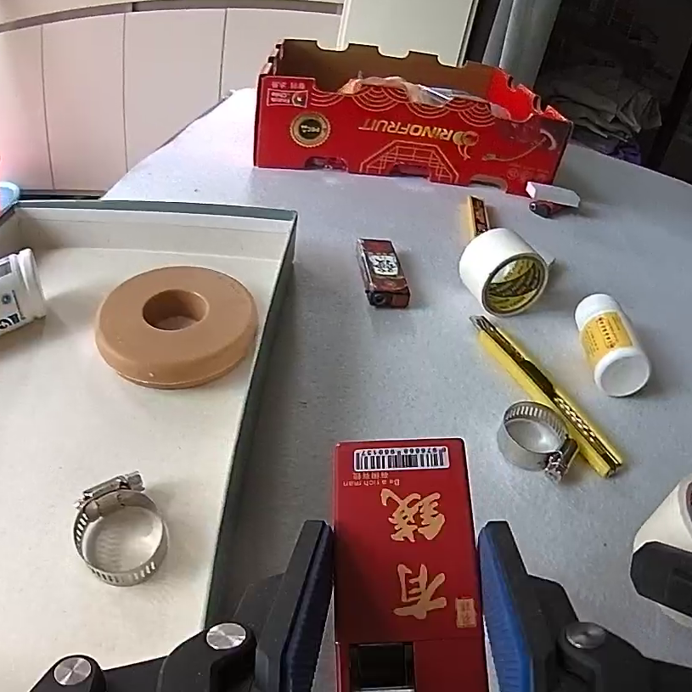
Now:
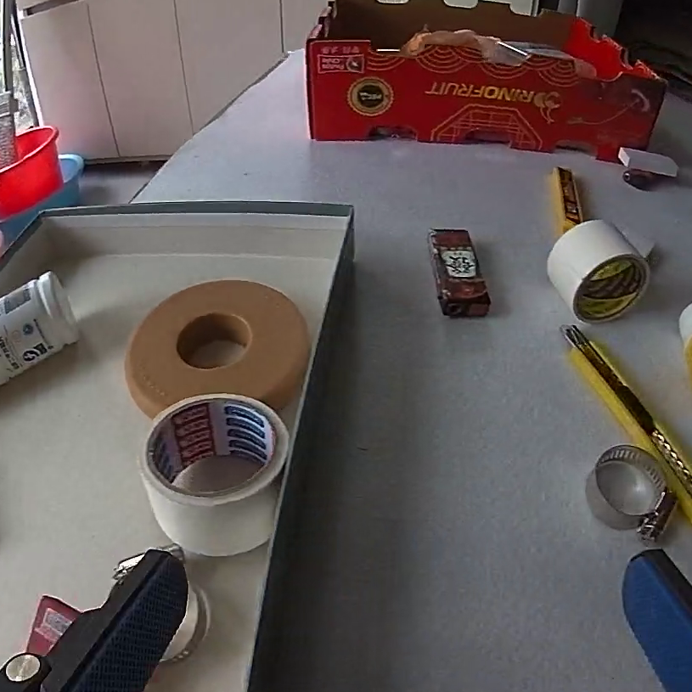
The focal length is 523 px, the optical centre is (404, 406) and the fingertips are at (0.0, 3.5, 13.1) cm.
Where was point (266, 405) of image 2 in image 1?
[221, 362]
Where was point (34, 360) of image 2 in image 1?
[6, 328]
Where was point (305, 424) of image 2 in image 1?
[256, 378]
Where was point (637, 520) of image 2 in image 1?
[544, 460]
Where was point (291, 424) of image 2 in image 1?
[244, 377]
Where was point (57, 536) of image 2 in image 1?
[24, 470]
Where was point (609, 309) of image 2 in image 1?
[513, 304]
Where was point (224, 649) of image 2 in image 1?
[183, 564]
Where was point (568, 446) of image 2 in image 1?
[480, 406]
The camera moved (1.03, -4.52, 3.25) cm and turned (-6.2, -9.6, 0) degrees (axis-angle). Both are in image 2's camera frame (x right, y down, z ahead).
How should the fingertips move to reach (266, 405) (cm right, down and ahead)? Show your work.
Same point in image 1: (221, 362)
Lens distortion: small
Without the rotation = (221, 362) rotated by (6.2, 9.6, 0) degrees = (313, 307)
Shift in y = 307 − 405 = -98 px
Pixels from centre = 307 − 406 = -99 px
Depth = (focal length × move down − pixels from centre × move ahead) / shift = (523 × (-4.52) − (-99) × 3.25) / (-98) = (-2363.96 − (-321.75)) / (-98) = -2042.21 / (-98) = 20.8 cm
Right of the camera = (x − centre x) × depth / focal length = (266 − 404) × 20.8 / 523 = -5.5 cm
Down from the camera = (y − centre y) × depth / focal length = (405 − 406) × 20.8 / 523 = 0.0 cm
From the fingertips = (right, down, depth) − fingertips = (-5.5, 0.0, 20.8) − (0.0, 3.5, 13.1) = (-5.5, -3.5, 7.7) cm
Between the fingers? no
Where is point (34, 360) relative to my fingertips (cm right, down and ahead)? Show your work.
Same point in image 1: (6, 328)
Lens distortion: too large to triangulate
Depth by eye ≈ 20.7 cm
Right of the camera ≈ -18.0 cm
Down from the camera ≈ -2.2 cm
From the fingertips = (right, down, depth) − fingertips = (-18.0, -2.2, 20.7) − (0.0, 3.5, 13.1) = (-18.0, -5.7, 7.6) cm
Between the fingers? no
